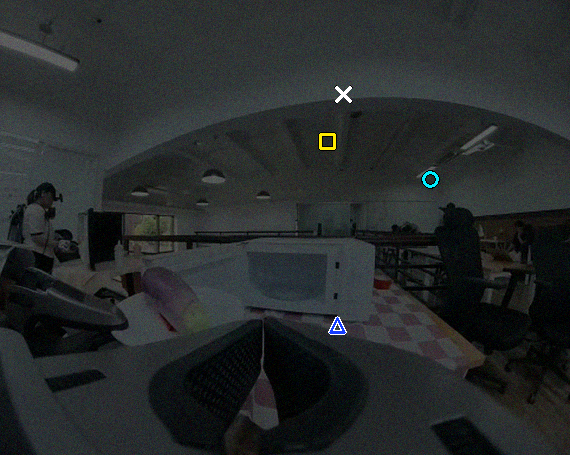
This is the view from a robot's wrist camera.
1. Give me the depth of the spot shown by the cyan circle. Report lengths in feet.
17
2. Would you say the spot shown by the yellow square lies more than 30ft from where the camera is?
No
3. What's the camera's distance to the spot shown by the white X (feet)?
4
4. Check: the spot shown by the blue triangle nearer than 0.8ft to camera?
No
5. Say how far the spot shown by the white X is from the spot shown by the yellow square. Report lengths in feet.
11
